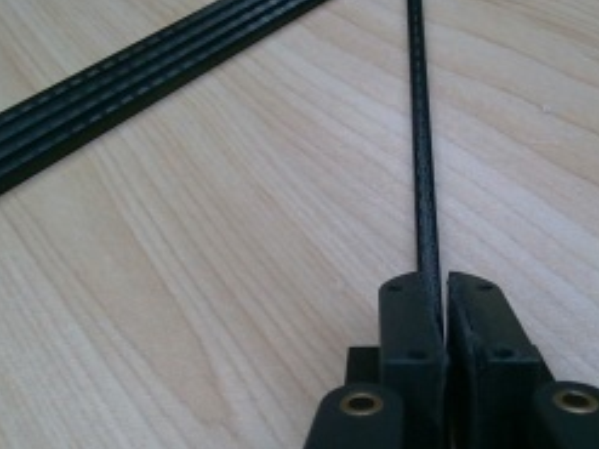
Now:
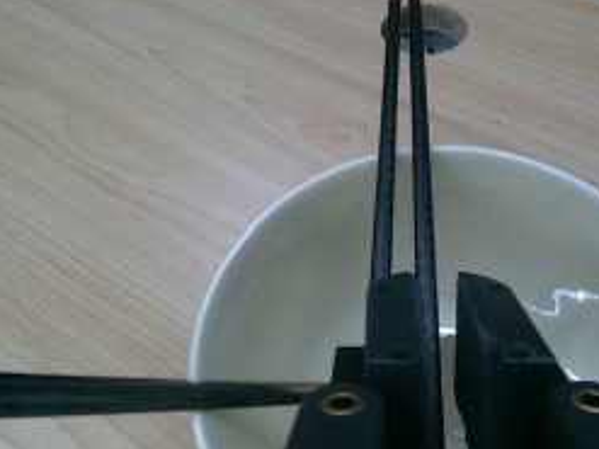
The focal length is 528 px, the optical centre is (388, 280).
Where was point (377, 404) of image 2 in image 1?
on the gripper
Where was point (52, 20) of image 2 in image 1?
out of view
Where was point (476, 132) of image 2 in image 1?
out of view
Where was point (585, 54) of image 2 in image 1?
out of view
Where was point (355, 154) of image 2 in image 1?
out of view
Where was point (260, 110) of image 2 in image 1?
out of view
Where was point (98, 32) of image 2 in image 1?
out of view
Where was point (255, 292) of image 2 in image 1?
out of view
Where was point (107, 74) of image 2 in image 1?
out of view
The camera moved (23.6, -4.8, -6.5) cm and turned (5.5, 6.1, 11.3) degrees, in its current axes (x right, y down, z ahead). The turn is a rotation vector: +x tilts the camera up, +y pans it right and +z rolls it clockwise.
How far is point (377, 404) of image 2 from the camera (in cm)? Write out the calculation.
Match in image 1: it moves with the camera, so can't triangulate
Depth ≈ 7.0 cm
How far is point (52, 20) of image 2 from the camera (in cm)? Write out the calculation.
Match in image 1: out of view, so can't triangulate
Depth ≈ 31.8 cm
